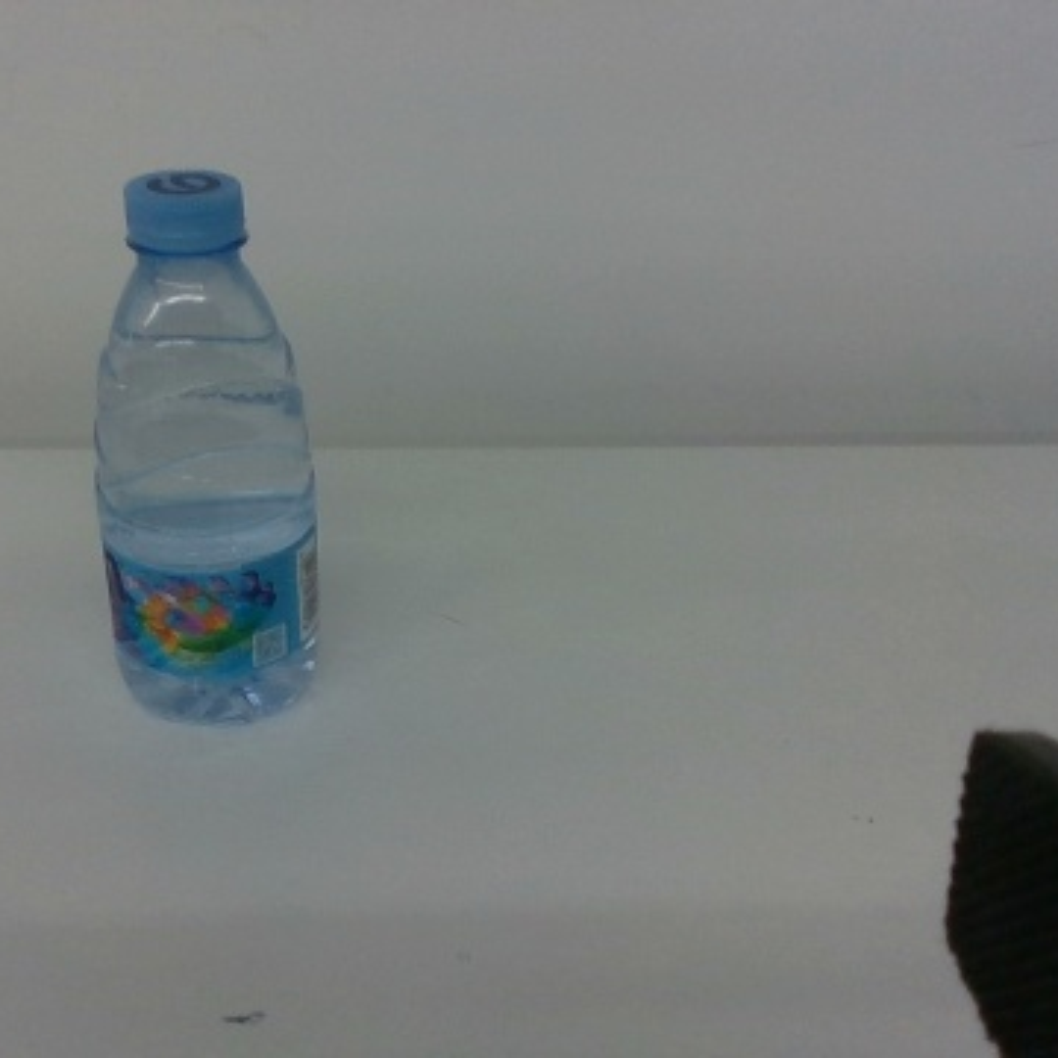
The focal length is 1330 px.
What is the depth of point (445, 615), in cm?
48.4
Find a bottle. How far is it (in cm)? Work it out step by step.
Position in the image: (201, 430)
Edge pixels: (190, 170), (215, 725)
Apparent size = √((215 - 190)² + (725 - 170)²) = 556 px
True size ≈ 16.2 cm
Distance = focal length × true size / apparent size = 1330 × 16.2 / 556 = 38.8 cm
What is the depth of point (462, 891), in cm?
36.3
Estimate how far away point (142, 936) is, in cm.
34.7
